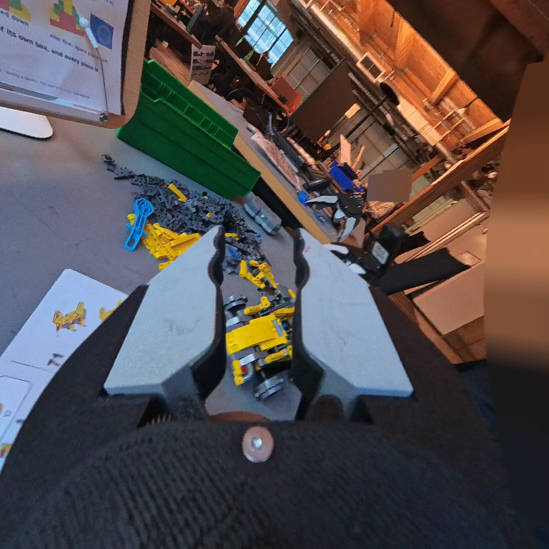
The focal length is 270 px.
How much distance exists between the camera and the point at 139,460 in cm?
4.9

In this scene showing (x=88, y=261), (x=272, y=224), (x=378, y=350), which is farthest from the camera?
(x=272, y=224)

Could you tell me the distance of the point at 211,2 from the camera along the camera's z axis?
14.013 feet

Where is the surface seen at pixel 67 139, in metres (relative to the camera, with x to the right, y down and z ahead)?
(-0.291, -0.191, 0.351)

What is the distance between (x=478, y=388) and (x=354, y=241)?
0.648 meters

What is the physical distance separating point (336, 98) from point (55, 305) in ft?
5.147

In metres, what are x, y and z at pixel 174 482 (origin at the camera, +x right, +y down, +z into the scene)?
(-0.017, 0.034, 0.047)

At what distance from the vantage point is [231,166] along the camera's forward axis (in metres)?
0.552

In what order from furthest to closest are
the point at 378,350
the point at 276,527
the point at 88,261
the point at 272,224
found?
1. the point at 272,224
2. the point at 88,261
3. the point at 378,350
4. the point at 276,527

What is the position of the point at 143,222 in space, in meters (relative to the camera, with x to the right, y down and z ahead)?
(-0.174, -0.071, 0.344)

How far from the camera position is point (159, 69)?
52.9cm

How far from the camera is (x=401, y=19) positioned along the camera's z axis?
178.75 inches

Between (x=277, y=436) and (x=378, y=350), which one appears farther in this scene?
(x=378, y=350)

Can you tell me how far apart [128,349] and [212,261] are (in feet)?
0.144

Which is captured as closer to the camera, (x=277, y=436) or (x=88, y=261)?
(x=277, y=436)

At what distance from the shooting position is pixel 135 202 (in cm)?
35.7

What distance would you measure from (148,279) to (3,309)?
5.24 inches

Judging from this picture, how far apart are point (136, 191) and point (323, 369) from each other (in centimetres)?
42.3

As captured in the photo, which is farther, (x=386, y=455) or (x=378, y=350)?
(x=378, y=350)

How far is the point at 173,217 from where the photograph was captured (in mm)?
416

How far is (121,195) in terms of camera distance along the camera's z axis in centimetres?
36.5

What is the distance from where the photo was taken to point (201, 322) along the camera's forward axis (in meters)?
0.080

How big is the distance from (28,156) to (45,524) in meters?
0.392
